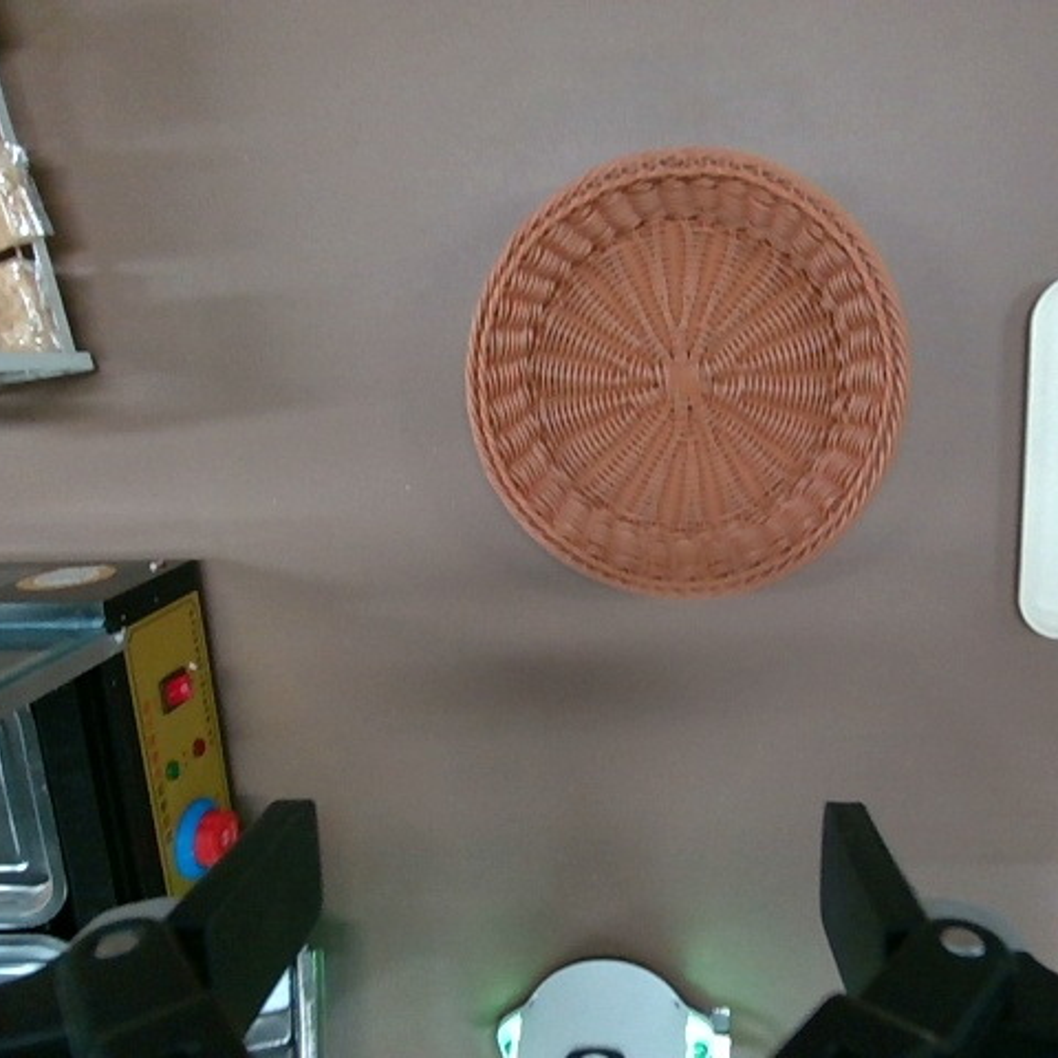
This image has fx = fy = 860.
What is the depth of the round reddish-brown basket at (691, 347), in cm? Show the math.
True span ≈ 28.9 cm
Edge pixels: (687, 148), (687, 594)
Span in the image = 594 - 148 = 446 px
Distance = focal length * true span / span in the image = 860 * 28.9 / 446 = 55.7 cm
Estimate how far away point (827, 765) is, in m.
0.684
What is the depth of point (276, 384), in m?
0.630
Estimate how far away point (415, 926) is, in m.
0.733
